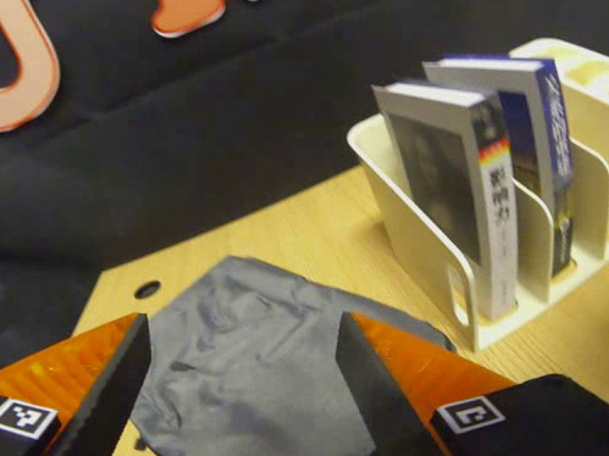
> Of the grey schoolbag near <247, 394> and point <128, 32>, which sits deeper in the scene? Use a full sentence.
In terms of distance to the camera, between the grey schoolbag near <247, 394> and point <128, 32> the larger belongs to point <128, 32>.
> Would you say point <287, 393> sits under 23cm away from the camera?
no
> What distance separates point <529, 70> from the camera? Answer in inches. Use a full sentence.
Point <529, 70> is at a depth of 10.0in.
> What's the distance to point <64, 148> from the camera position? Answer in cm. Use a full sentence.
The camera sees point <64, 148> at a depth of 58.2cm.
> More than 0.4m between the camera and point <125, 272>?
yes
